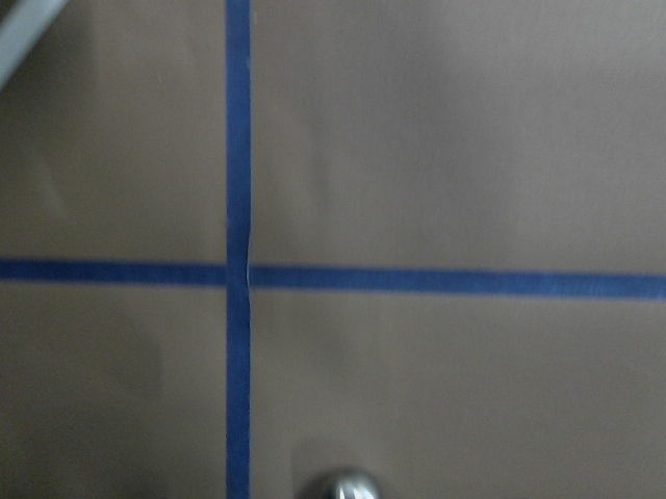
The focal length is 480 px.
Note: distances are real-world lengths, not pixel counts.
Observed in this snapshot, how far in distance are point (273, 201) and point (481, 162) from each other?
8.1 centimetres

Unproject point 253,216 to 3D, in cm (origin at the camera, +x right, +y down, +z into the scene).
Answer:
(-3.1, -1.4, 19.0)

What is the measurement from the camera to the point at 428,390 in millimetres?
190

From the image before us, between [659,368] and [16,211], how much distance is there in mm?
262

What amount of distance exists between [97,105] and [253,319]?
0.346 feet

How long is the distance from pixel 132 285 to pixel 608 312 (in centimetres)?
18.6

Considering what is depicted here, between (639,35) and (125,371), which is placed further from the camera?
(125,371)

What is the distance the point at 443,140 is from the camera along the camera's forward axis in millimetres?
182

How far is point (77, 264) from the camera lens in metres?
0.197

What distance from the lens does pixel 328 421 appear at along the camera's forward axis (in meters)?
0.194

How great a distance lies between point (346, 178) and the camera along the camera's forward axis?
7.32 inches

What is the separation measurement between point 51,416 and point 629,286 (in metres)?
0.238

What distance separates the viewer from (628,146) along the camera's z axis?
177 mm

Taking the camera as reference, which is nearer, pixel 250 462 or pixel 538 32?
pixel 538 32

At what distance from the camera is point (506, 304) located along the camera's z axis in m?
0.185

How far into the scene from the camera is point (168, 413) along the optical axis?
0.200m

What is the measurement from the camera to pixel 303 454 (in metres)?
0.196

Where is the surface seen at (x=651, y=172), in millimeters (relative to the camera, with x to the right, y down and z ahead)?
(117, -29, 177)

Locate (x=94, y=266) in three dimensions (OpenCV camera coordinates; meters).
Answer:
(-0.097, 0.006, 0.197)

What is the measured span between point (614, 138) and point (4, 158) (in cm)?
23.8
